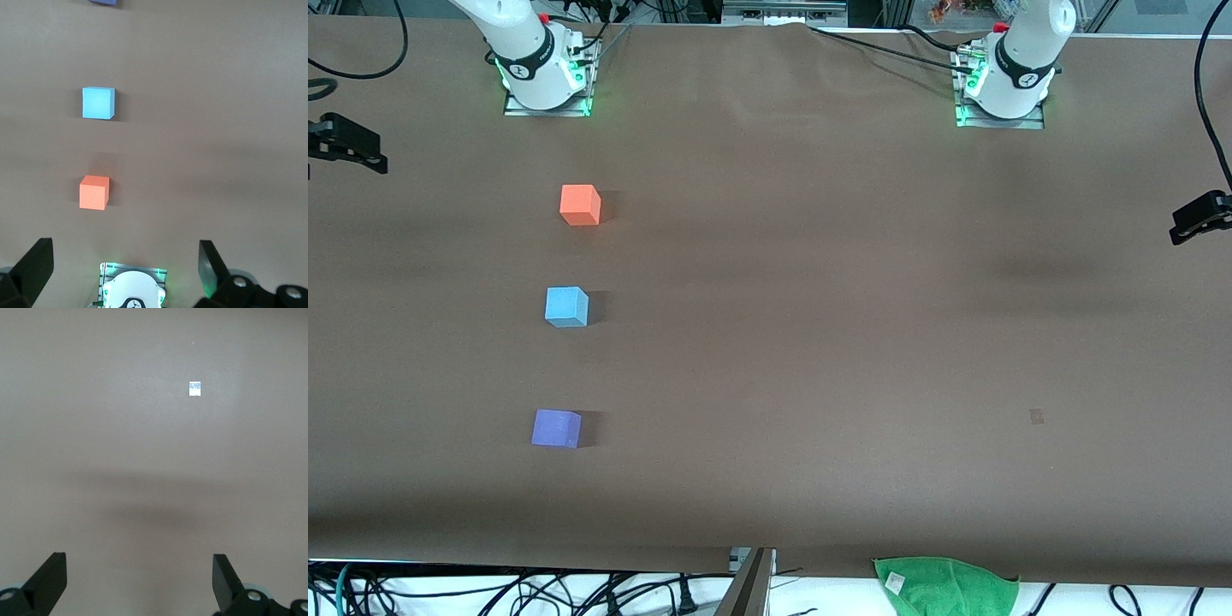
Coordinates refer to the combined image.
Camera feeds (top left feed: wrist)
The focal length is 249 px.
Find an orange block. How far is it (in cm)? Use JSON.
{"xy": [93, 193], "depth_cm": 58.9}
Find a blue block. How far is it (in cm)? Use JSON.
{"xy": [99, 103], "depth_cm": 52.2}
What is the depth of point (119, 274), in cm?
73.8
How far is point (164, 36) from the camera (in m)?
0.530
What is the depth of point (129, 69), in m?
0.553
